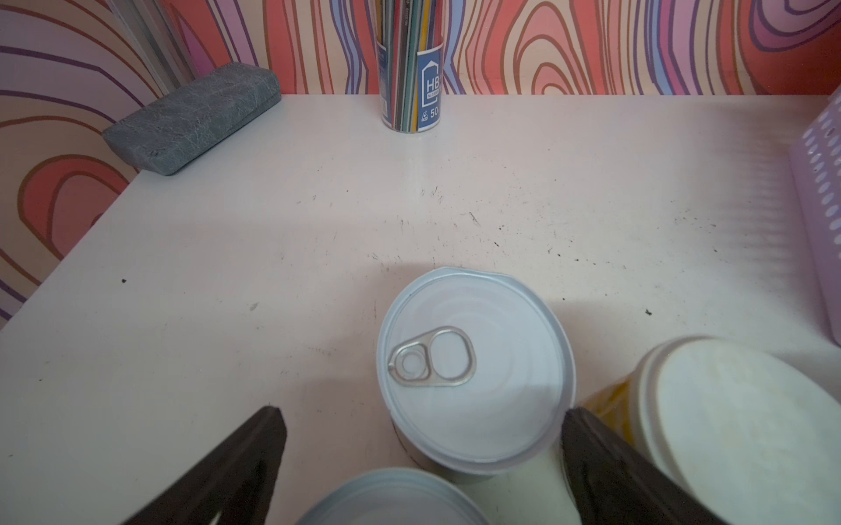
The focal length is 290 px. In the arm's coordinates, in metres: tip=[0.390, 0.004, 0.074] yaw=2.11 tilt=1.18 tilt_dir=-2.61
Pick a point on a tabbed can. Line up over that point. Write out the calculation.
Tabbed can: at (473, 367)
Where the gripper would land: (421, 428)
Error right in the image ≈ 0.019 m
Error up in the image ≈ 0.019 m
Image right, in the arm's axes = (cos(yaw), sin(yaw)) = (cos(2.11), sin(2.11)) = (-0.513, 0.858)
Image up, in the arm's axes = (-sin(yaw), cos(yaw)) = (-0.858, -0.513)
Move = error right × image right + error up × image up = 0.019 × (-0.513, 0.858) + 0.019 × (-0.858, -0.513) = (-0.026, 0.007) m
New position = tip + move = (0.390, 0.004) + (-0.026, 0.007) = (0.364, 0.011) m
Length of the move = √((-0.026)² + 0.007²) = 0.027 m
Already lined up (within 0.02 m)? 0.027 ≥ 0.02, so no
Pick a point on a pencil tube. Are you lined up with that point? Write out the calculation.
Pencil tube: at (412, 92)
Where the gripper would land: (421, 428)
Error right in the image ≈ -0.008 m
Error up in the image ≈ 0.275 m
Image right, in the arm's axes = (cos(yaw), sin(yaw)) = (cos(2.11), sin(2.11)) = (-0.513, 0.858)
Image up, in the arm's axes = (-sin(yaw), cos(yaw)) = (-0.858, -0.513)
Move = error right × image right + error up × image up = -0.008 × (-0.513, 0.858) + 0.275 × (-0.858, -0.513) = (-0.232, -0.148) m
New position = tip + move = (0.390, 0.004) + (-0.232, -0.148) = (0.158, -0.144) m
Length of the move = √((-0.232)² + (-0.148)²) = 0.275 m
Lined up (within 0.02 m)? 0.275 ≥ 0.02, so no
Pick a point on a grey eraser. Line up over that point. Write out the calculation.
Grey eraser: at (190, 117)
Where the gripper would land: (421, 428)
Error right in the image ≈ -0.220 m
Error up in the image ≈ 0.255 m
Image right, in the arm's axes = (cos(yaw), sin(yaw)) = (cos(2.11), sin(2.11)) = (-0.513, 0.858)
Image up, in the arm's axes = (-sin(yaw), cos(yaw)) = (-0.858, -0.513)
Move = error right × image right + error up × image up = -0.220 × (-0.513, 0.858) + 0.255 × (-0.858, -0.513) = (-0.106, -0.320) m
New position = tip + move = (0.390, 0.004) + (-0.106, -0.320) = (0.284, -0.316) m
Length of the move = √((-0.106)² + (-0.320)²) = 0.337 m
Already lined up (within 0.02 m)? 0.337 ≥ 0.02, so no
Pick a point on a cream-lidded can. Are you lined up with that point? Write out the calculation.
Cream-lidded can: at (727, 418)
Where the gripper would land: (421, 428)
Error right in the image ≈ 0.093 m
Error up in the image ≈ -0.001 m
Image right, in the arm's axes = (cos(yaw), sin(yaw)) = (cos(2.11), sin(2.11)) = (-0.513, 0.858)
Image up, in the arm's axes = (-sin(yaw), cos(yaw)) = (-0.858, -0.513)
Move = error right × image right + error up × image up = 0.093 × (-0.513, 0.858) + (-0.001) × (-0.858, -0.513) = (-0.047, 0.080) m
New position = tip + move = (0.390, 0.004) + (-0.047, 0.080) = (0.343, 0.084) m
Length of the move = √((-0.047)² + 0.080²) = 0.093 m
Lined up (within 0.02 m)? 0.093 ≥ 0.02, so no
